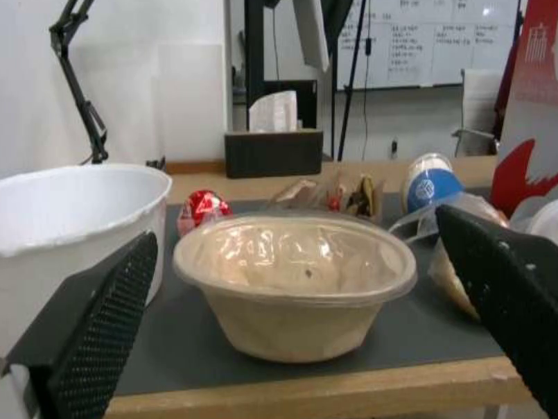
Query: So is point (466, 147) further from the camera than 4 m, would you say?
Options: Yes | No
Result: No
